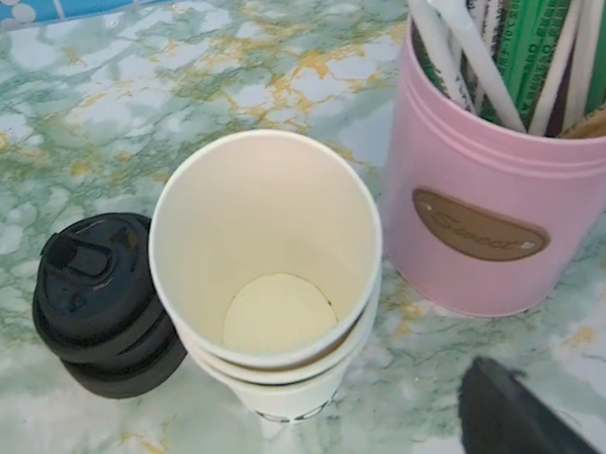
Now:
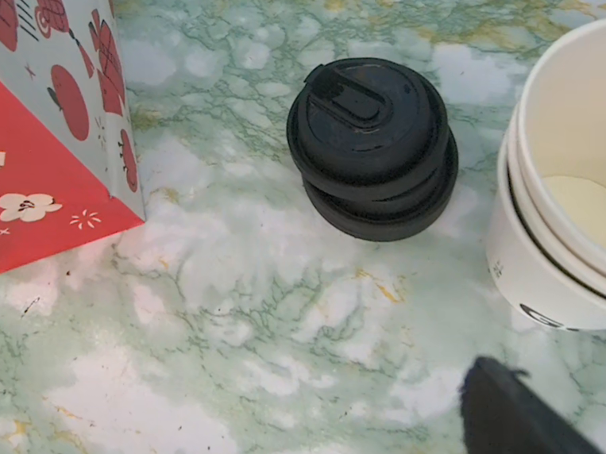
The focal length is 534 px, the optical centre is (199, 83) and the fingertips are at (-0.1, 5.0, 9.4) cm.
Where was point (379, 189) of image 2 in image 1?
[118, 340]
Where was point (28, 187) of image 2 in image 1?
out of view
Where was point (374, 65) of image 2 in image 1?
[101, 221]
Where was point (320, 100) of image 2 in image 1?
[57, 269]
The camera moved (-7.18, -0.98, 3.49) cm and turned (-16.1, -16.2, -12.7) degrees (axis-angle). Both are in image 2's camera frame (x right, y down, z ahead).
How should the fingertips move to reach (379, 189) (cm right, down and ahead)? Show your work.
Match in image 1: (118, 340)
Lens distortion: small
With the camera's turn undone = (118, 340) rotated by (16.1, 16.2, 12.7) degrees = (236, 166)
Parallax in x = 236 − 379 = -143 px
Pixels from centre = 236 − 199 = 37 px
Depth = (focal length × move right − pixels from centre × move ahead) / parallax = (534 × (-7.18) − 37 × 3.49) / (-143) = (-3834.12 − 129.13) / (-143) = -3963.25 / (-143) = 27.7 cm
Right of the camera ≈ 9.3 cm
Down from the camera ≈ 5.2 cm
Offset = (right, down, depth) − fingertips = (9.3, 5.2, 27.7) − (-0.1, 5.0, 9.4) = (9.4, 0.2, 18.3) cm
Would closing now pinch that exact spot? no
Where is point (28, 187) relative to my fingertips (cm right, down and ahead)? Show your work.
Match in image 1: out of view, so can't triangulate
Estimated depth ≈ 28.8 cm
Right of the camera ≈ -9.3 cm
Down from the camera ≈ 5.3 cm
Offset = (right, down, depth) − fingertips = (-9.3, 5.3, 28.8) − (-0.1, 5.0, 9.4) = (-9.2, 0.3, 19.4) cm
Would closing now pinch that exact spot? no
